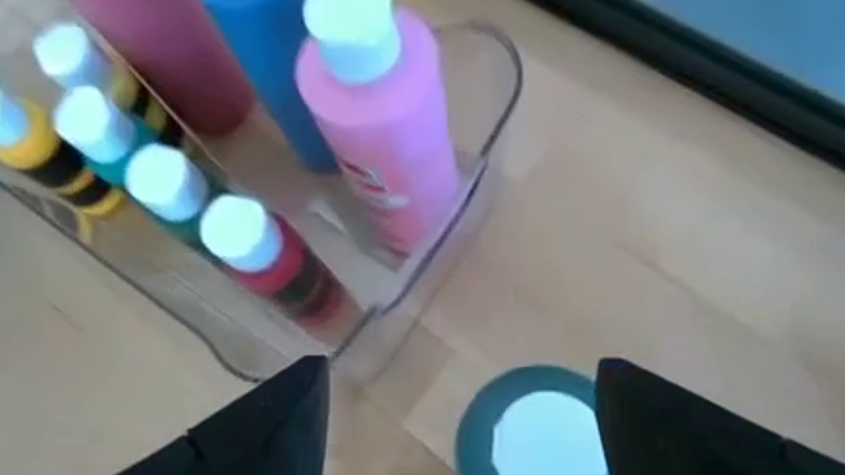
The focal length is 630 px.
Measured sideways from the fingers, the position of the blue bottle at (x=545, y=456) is 2 cm to the right.
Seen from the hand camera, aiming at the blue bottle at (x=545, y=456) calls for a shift down.
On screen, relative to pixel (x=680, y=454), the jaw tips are higher.
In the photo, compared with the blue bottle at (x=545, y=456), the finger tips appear higher.
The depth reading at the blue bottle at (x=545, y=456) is 15 cm.
